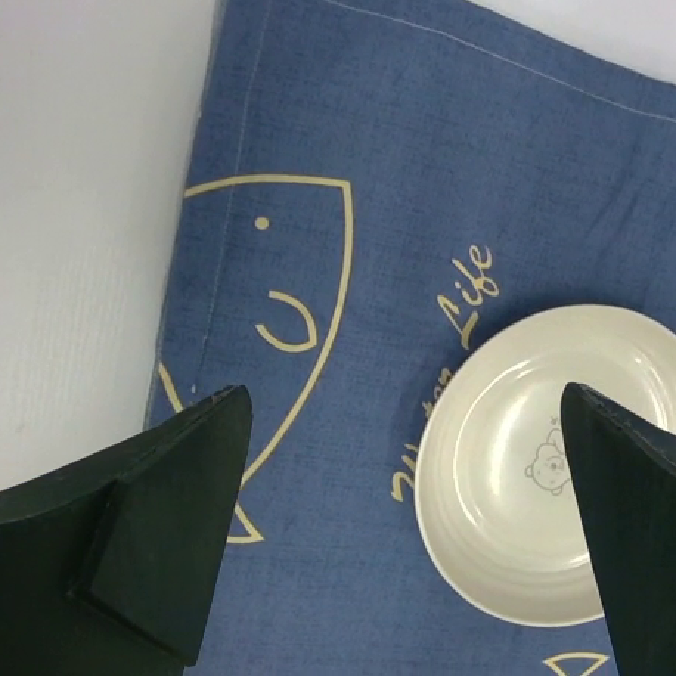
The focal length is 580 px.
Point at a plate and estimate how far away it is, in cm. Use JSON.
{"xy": [511, 473], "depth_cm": 35.4}
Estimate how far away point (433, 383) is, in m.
0.337
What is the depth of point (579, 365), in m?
0.350
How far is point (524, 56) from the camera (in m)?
0.313
